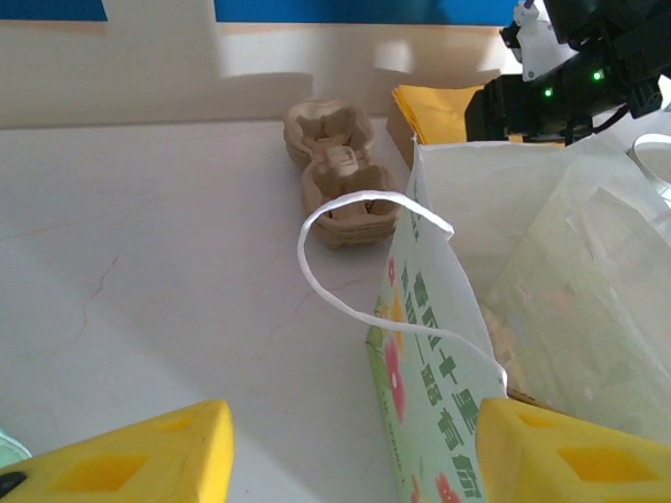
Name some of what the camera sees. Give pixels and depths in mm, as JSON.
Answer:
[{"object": "brown pulp cup-carrier", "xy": [336, 165], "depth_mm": 513}]

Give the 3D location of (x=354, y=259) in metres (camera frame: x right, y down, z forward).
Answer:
(0.023, 0.009, 0.519)

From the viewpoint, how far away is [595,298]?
277 mm

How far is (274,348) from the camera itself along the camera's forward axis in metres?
0.44

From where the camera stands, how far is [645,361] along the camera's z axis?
244mm

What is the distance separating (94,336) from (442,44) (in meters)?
0.57

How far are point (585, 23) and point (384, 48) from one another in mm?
329

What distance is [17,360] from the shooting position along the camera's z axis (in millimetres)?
413

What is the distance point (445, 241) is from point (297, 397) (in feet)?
0.88

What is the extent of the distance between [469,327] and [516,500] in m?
0.12

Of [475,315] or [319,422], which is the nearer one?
[475,315]

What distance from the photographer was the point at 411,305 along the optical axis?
0.27 meters

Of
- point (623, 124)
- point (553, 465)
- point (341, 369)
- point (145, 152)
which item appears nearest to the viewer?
point (553, 465)

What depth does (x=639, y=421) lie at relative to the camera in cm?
25.8

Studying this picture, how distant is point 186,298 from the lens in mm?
468

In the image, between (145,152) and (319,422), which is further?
(145,152)

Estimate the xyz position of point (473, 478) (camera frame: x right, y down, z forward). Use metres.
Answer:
(0.065, 0.108, 0.210)

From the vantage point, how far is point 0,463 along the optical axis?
0.30 m
